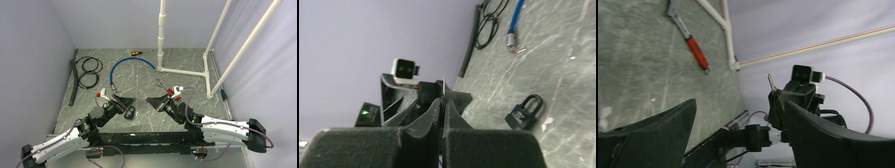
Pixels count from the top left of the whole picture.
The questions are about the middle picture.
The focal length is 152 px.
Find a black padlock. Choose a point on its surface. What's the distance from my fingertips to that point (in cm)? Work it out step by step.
Where the fingertips would meet: pixel (444, 102), depth ~ 14.9 cm
Black padlock: pixel (523, 113), depth ~ 31.5 cm
Ahead = object depth - fingertip depth = 31.5 - 14.9 = 16.6 cm
Right of the fingertips ~ 15.8 cm
Down from the fingertips ~ 4.5 cm
Distance = sqrt(ahead**2 + right**2 + down**2) = sqrt(16.6**2 + 15.8**2 + 4.5**2) = 23.4 cm
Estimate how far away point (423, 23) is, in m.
0.709
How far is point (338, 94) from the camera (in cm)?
63.5
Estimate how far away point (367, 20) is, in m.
0.632
